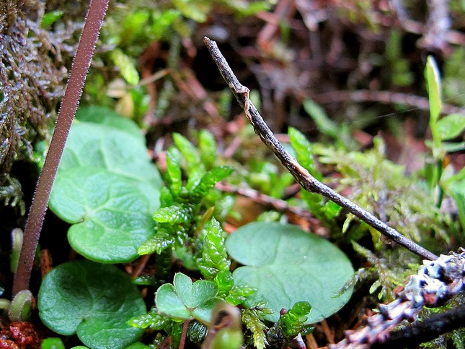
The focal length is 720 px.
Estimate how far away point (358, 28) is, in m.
0.161
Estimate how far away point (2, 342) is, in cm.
9.5
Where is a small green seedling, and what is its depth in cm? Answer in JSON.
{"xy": [443, 147], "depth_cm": 12.3}
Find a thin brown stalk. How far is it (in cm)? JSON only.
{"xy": [298, 167], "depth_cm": 9.6}
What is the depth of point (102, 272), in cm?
10.3
